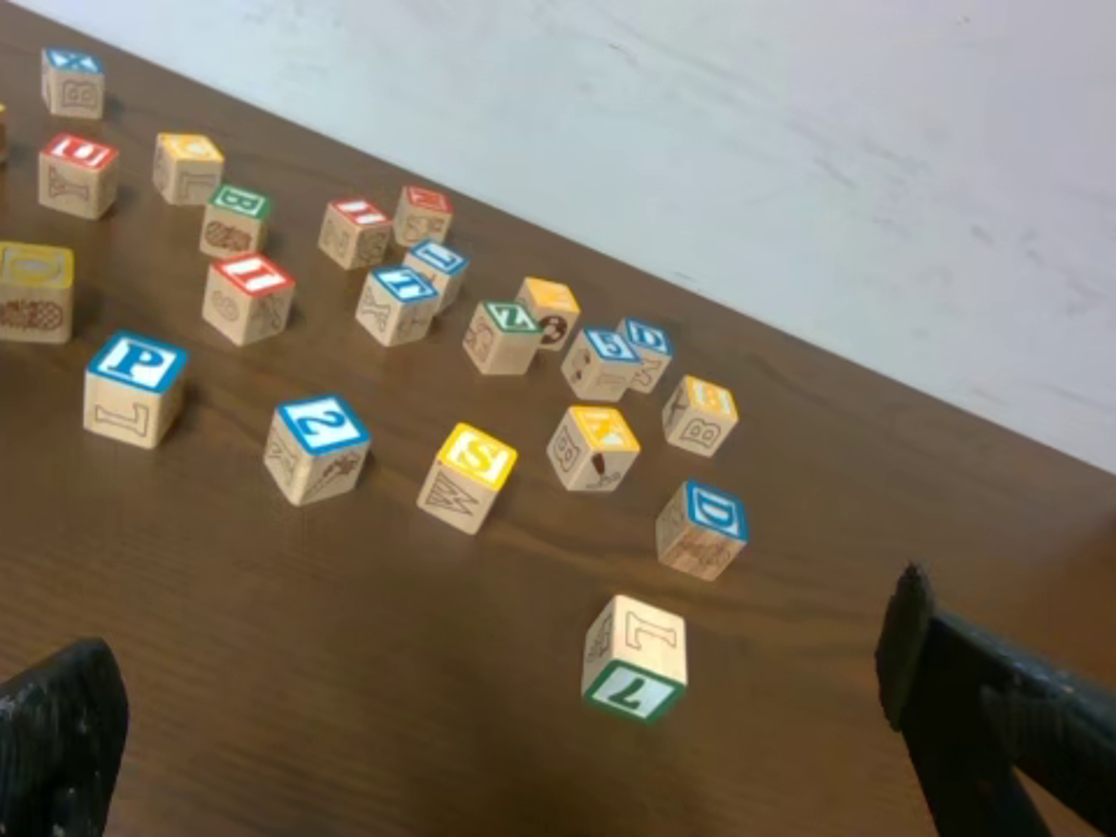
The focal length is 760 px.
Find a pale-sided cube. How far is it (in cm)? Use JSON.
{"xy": [635, 663], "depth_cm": 26.9}
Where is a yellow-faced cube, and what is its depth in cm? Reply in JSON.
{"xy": [475, 461], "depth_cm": 31.9}
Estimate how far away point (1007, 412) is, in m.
0.623
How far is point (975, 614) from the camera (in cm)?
41.8
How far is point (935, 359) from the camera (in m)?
0.609
